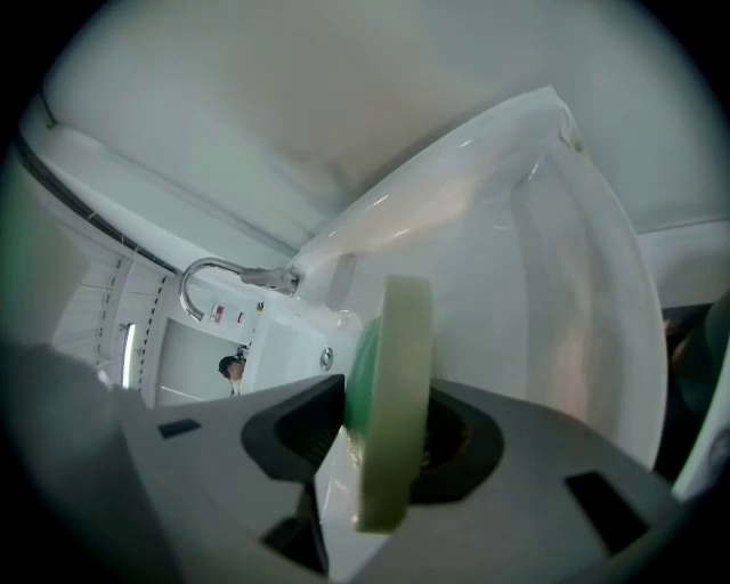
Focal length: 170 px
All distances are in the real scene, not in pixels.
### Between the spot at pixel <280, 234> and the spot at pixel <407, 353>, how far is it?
0.637 m.

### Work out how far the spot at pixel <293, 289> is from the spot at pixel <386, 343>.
0.384 m.

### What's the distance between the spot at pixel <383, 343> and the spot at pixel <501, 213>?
0.126 m.

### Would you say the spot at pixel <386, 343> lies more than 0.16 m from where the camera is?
No.

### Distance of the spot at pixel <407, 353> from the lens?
0.078 m.

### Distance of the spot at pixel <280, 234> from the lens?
0.567 m.

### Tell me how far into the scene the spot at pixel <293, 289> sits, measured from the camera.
0.408 m.

